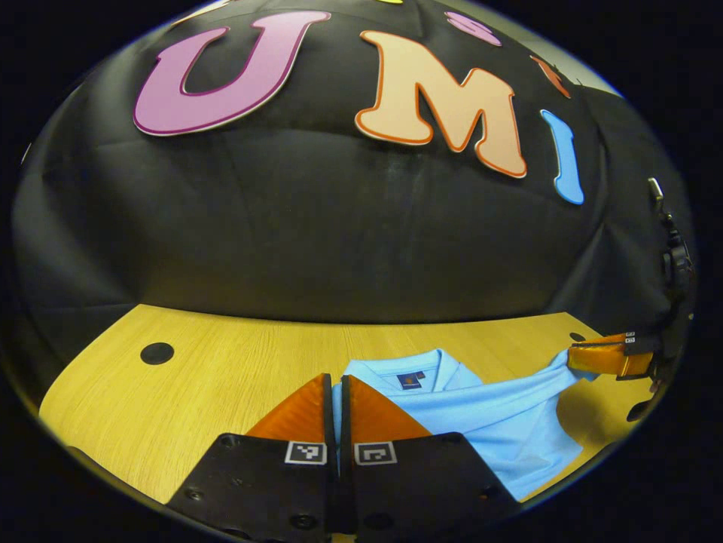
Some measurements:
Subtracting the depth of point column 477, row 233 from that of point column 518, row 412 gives -0.197 m.
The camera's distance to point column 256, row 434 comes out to 0.074 m.
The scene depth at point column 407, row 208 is 0.330 m.
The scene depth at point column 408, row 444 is 0.068 m.
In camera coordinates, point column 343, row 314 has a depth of 0.377 m.
